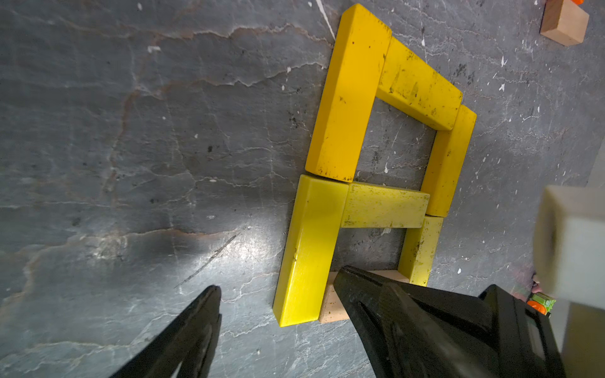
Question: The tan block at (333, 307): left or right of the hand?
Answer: Right.

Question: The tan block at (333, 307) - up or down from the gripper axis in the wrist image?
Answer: Down.

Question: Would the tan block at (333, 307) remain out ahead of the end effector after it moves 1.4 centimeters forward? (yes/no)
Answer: Yes.

